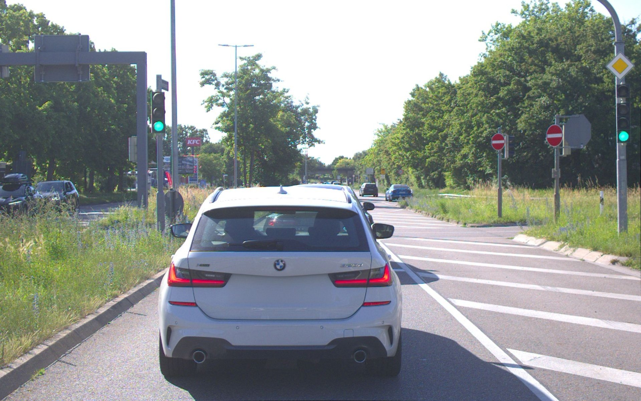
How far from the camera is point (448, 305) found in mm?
13855

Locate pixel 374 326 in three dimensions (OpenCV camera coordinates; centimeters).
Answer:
(38, 87, 771)

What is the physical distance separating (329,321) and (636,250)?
1467 centimetres

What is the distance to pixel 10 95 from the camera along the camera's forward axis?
7413 cm

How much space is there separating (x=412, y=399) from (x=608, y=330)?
453 cm

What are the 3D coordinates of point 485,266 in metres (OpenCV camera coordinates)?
(3.00, 1.25, 20.49)

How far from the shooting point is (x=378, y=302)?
7749 millimetres

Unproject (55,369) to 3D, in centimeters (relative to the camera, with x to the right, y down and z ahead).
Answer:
(-212, 138, 920)

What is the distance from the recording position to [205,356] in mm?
7641

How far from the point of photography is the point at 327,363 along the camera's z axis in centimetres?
760

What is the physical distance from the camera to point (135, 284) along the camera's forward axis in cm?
1486

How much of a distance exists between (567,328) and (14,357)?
231 inches

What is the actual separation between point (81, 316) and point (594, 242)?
15.0m

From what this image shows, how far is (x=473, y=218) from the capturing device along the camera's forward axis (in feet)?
139

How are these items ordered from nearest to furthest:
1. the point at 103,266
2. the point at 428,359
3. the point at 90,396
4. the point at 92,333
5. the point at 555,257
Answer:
the point at 90,396 < the point at 428,359 < the point at 92,333 < the point at 103,266 < the point at 555,257

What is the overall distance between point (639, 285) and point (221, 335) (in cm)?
1089

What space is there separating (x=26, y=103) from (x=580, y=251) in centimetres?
6124

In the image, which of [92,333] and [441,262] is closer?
[92,333]

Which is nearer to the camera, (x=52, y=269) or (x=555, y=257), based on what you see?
(x=52, y=269)

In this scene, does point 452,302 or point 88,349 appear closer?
point 88,349

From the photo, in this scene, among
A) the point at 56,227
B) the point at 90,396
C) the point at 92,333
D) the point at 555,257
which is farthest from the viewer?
the point at 555,257

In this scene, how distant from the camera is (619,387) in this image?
852 centimetres

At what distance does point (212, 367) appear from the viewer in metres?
7.79
